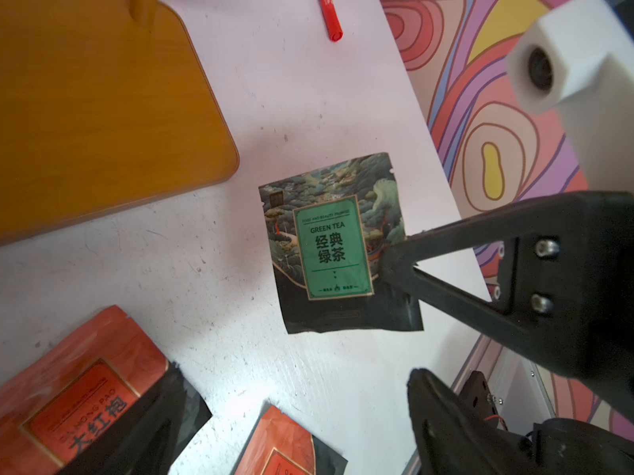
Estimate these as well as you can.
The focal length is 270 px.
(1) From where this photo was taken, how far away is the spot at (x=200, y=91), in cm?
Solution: About 19.4 centimetres.
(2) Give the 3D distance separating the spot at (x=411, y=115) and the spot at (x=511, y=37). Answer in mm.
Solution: Around 175 millimetres.
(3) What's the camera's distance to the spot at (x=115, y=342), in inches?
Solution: 5.4 inches or so.
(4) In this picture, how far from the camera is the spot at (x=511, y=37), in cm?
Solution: Depth: 41.9 centimetres.
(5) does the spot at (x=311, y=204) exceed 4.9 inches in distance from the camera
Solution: yes
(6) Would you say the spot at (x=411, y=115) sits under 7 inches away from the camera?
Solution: no
